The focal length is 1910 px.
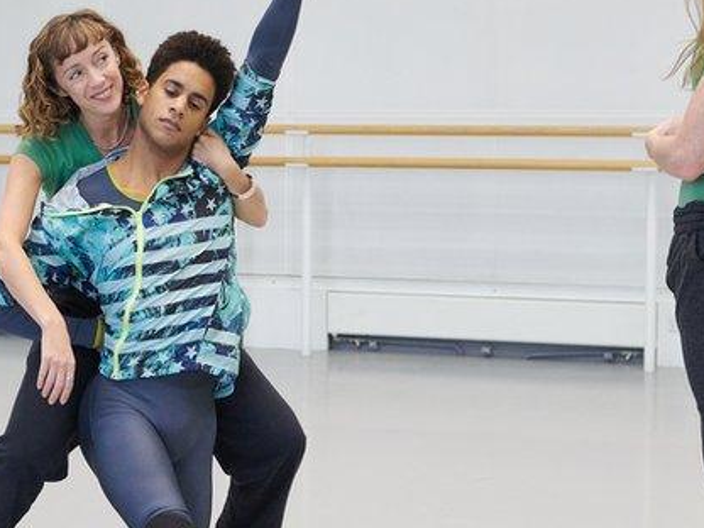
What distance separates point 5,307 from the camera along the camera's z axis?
3486 millimetres

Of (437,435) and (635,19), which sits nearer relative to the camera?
(437,435)

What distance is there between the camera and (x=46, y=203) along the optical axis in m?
3.50

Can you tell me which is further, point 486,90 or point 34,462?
point 486,90

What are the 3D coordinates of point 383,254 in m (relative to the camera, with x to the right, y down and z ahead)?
(0.14, -0.04, 8.54)

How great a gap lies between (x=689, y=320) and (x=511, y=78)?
18.1 feet

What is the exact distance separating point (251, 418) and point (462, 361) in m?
4.59

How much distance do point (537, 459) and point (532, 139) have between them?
2.96 m

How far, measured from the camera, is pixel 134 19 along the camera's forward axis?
8.81 meters

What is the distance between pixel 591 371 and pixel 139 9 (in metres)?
2.71

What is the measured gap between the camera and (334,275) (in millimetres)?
8628

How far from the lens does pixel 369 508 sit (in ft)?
15.7

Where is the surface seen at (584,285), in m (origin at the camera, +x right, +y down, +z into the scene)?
(0.98, 0.09, 8.24)

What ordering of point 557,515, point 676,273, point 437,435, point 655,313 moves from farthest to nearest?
point 655,313 > point 437,435 > point 557,515 > point 676,273

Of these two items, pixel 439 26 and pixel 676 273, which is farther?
pixel 439 26

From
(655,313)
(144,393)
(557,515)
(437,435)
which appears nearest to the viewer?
(144,393)

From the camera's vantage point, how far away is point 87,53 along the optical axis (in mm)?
3407

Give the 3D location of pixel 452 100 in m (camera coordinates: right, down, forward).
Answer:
(0.44, -0.71, 8.39)

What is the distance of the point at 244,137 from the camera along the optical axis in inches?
135

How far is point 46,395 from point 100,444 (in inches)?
5.5

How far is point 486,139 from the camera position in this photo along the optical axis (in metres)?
8.35

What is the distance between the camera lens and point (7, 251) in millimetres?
3352

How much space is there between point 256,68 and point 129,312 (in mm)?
488
